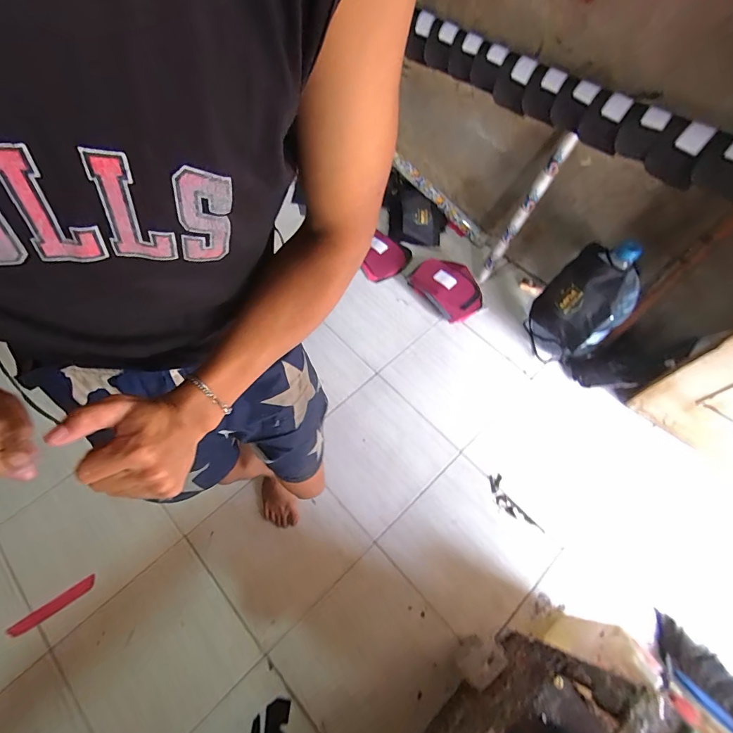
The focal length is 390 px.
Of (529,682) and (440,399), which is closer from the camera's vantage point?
(529,682)

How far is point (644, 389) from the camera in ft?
4.39

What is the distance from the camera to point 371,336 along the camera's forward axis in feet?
4.95

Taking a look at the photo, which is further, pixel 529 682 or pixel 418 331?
pixel 418 331

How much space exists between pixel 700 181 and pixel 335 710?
154.7 centimetres

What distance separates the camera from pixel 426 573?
1147 millimetres

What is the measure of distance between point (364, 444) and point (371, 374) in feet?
0.84

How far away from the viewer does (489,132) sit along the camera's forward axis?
4.575ft

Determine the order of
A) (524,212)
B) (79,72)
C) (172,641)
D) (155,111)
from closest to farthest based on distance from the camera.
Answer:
1. (79,72)
2. (155,111)
3. (172,641)
4. (524,212)

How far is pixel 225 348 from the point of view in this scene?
0.37m

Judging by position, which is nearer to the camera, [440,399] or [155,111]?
[155,111]

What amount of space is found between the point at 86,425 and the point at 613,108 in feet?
4.05

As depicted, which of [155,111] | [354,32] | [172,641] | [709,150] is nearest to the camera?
[155,111]

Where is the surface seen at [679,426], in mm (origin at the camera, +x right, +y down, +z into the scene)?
(1019, 196, 1280)

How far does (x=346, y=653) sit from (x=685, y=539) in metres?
1.21

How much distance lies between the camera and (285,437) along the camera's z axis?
0.62 m

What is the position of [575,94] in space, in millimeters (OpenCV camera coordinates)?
(526, -686, 992)

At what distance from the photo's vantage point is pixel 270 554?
3.845 feet

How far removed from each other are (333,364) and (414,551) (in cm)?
67.3

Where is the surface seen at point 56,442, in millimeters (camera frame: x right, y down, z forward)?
(-217, 53, 275)

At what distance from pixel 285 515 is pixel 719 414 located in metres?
1.31

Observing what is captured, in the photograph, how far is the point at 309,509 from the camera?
4.007ft

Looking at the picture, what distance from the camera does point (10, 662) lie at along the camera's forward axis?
40.70 inches
